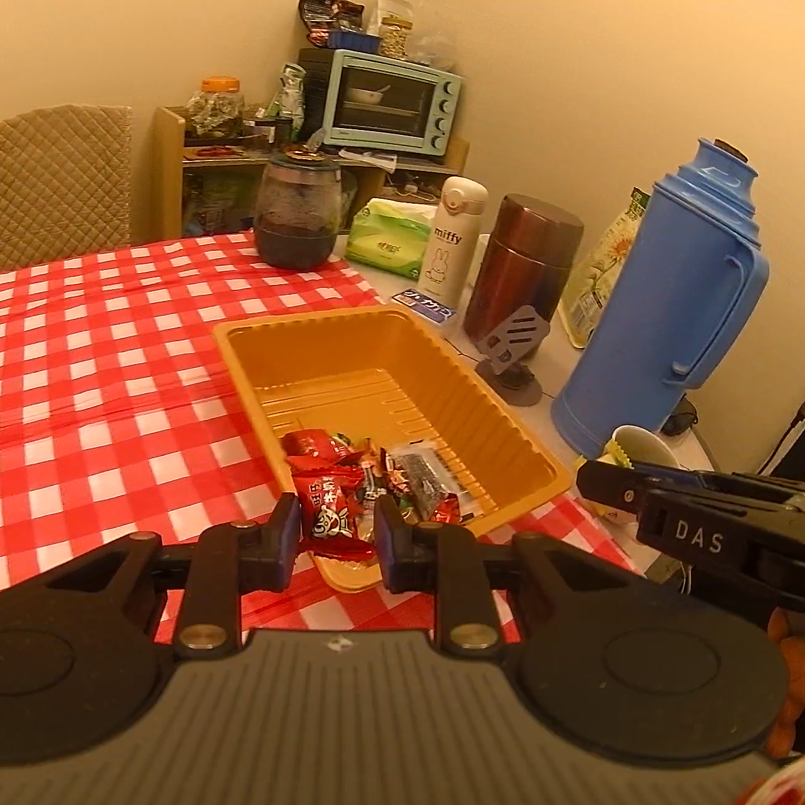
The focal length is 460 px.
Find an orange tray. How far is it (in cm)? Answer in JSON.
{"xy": [359, 373], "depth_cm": 49.5}
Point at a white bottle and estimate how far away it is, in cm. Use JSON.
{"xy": [452, 241], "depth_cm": 58.4}
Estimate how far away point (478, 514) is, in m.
0.359
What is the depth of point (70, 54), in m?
0.890
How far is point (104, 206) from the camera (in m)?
1.060
